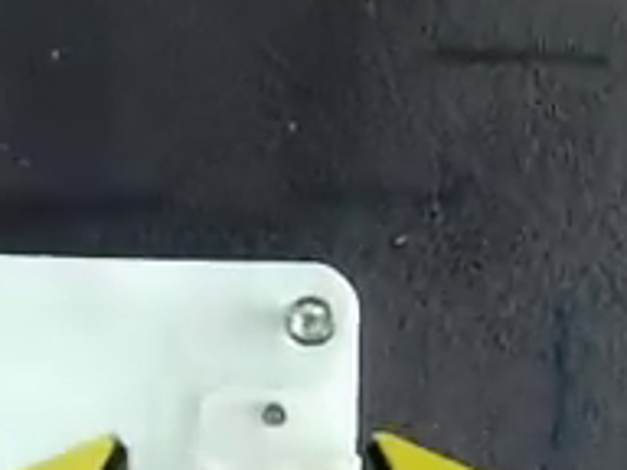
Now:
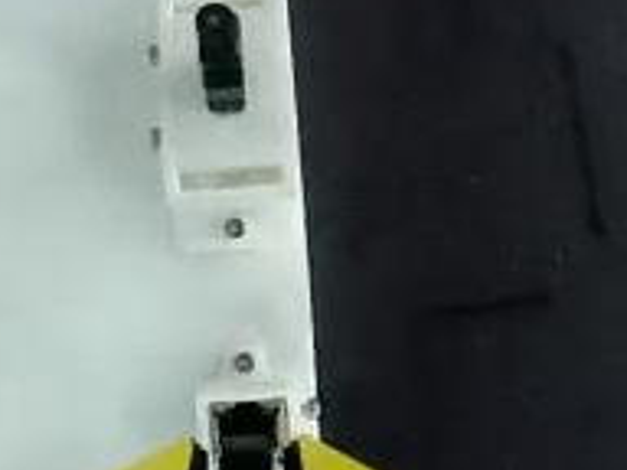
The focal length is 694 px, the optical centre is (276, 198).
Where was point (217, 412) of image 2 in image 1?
out of view
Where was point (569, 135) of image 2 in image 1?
out of view
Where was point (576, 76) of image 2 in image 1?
out of view
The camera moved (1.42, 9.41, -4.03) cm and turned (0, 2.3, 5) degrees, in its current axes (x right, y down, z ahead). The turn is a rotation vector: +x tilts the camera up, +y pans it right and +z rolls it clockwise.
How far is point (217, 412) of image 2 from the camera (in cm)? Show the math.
Match in image 1: out of view, so can't triangulate
Depth ≈ 14.3 cm
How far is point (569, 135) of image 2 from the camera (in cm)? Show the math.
Match in image 1: out of view, so can't triangulate
Depth ≈ 18.5 cm
